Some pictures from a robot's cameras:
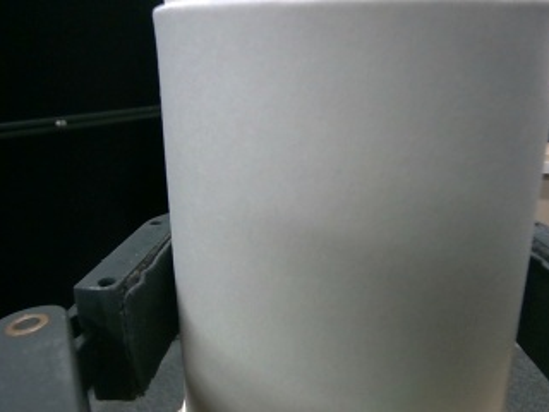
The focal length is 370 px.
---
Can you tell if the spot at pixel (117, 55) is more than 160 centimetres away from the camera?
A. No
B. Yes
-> A
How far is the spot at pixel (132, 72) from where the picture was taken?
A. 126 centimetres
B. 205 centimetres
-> A
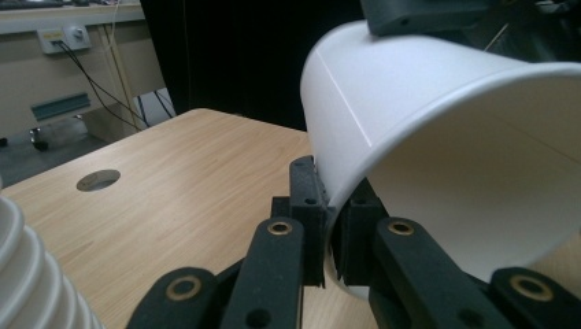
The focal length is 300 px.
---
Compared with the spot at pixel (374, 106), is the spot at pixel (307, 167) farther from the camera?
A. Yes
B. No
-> A
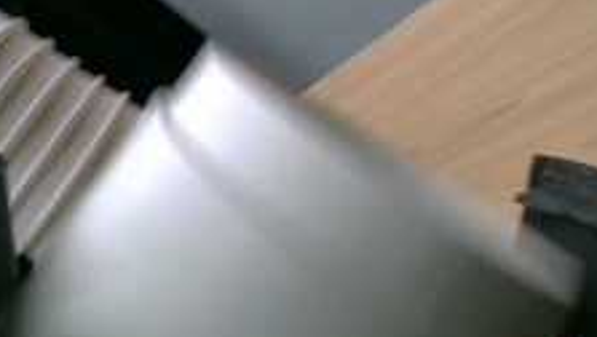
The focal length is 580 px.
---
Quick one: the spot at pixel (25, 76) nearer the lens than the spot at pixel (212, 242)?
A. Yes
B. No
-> B
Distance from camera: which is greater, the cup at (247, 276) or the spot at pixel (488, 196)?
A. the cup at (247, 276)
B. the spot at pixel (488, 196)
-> B
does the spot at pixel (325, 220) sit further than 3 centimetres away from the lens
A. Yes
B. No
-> A
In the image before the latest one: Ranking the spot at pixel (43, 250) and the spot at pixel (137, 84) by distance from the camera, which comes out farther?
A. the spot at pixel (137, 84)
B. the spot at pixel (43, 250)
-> A
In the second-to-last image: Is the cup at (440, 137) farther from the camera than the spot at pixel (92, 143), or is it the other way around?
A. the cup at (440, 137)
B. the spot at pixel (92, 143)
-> B
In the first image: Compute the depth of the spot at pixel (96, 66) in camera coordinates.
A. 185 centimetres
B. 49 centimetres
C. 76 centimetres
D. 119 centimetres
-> D
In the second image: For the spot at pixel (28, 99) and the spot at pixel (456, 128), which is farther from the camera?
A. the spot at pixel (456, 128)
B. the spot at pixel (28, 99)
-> B
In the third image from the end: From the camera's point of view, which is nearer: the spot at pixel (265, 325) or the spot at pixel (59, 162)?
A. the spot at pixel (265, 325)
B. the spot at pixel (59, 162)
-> A
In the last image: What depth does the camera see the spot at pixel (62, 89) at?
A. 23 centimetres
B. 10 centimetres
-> A
